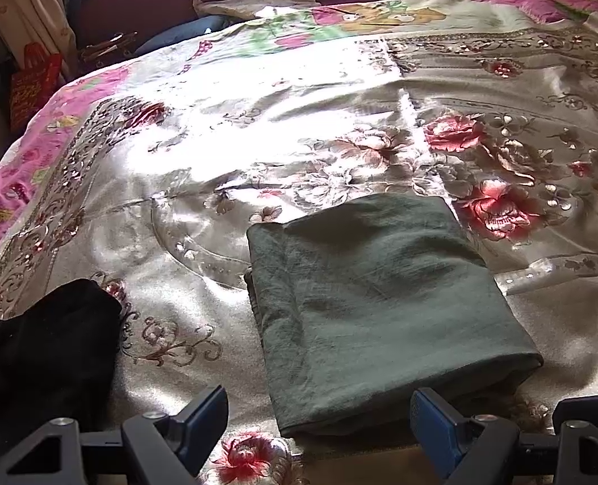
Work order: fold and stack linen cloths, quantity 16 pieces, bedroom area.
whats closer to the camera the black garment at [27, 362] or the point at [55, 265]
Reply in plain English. The black garment at [27, 362] is closer to the camera.
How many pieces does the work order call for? The work order calls for 16 pieces.
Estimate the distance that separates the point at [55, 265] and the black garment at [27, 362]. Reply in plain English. Approximately 21.0 centimetres.
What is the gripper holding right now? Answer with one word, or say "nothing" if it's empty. Nothing
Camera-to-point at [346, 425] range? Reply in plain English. The depth is 26.5 centimetres.
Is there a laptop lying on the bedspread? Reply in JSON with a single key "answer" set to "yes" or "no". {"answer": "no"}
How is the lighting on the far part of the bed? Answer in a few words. Very bright, overexposed sunlight
